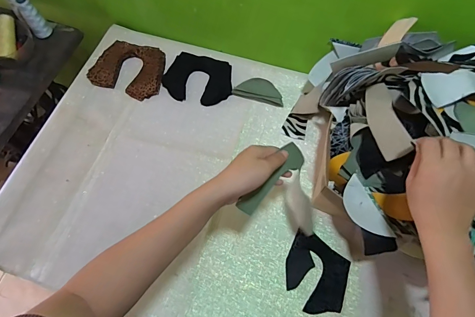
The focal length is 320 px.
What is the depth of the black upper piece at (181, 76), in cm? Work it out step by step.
Opposite edges: (161, 80), (231, 80)
Actual size ~ 16.5 cm
Size in pixels = 231 - 161 = 70 px
Distance from the camera = focal length * actual size / size in pixels = 320 * 16.5 / 70 = 75.4 cm
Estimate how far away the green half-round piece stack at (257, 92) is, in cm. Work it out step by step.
Opposite edges: (232, 89), (283, 102)
Actual size ~ 12.0 cm
Size in pixels = sqrt((283 - 232)**2 + (102 - 89)**2) = 53 px
Distance from the camera = focal length * actual size / size in pixels = 320 * 12.0 / 53 = 72.5 cm
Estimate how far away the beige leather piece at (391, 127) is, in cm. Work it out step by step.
Opposite edges: (368, 87), (402, 157)
Actual size ~ 12.3 cm
Size in pixels = sqrt((402 - 368)**2 + (157 - 87)**2) = 78 px
Distance from the camera = focal length * actual size / size in pixels = 320 * 12.3 / 78 = 50.5 cm
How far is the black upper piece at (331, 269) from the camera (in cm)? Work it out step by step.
Opposite edges: (314, 233), (314, 315)
Actual size ~ 14.3 cm
Size in pixels = 315 - 233 = 82 px
Distance from the camera = focal length * actual size / size in pixels = 320 * 14.3 / 82 = 55.8 cm
